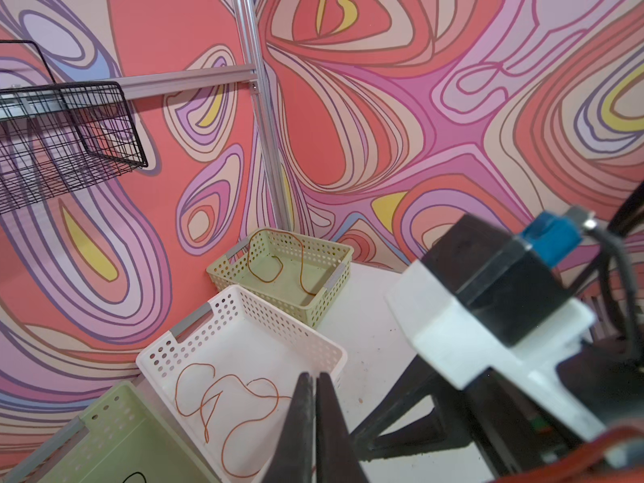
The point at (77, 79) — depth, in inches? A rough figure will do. The point at (77, 79) sits about 15 inches away.
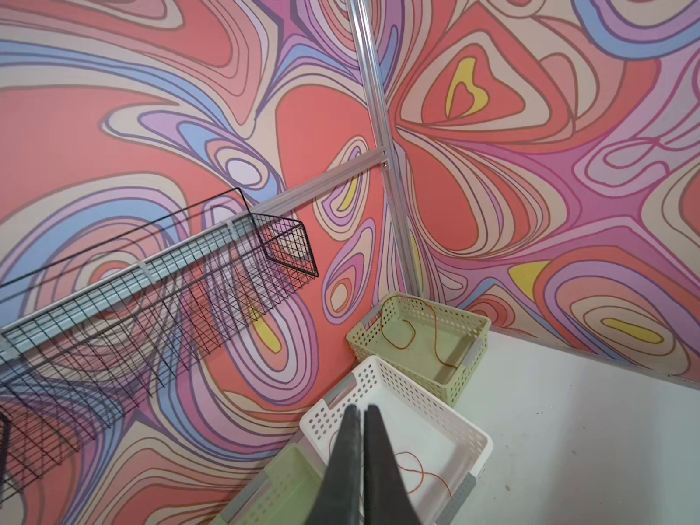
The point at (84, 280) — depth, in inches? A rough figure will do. The point at (84, 280) sits about 17 inches away.
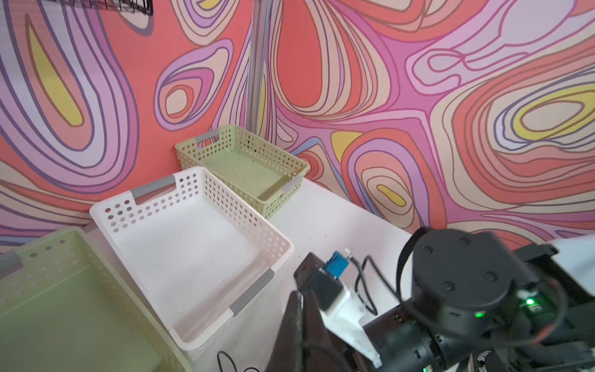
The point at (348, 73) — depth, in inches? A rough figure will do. The point at (348, 73) sits about 23 inches away.
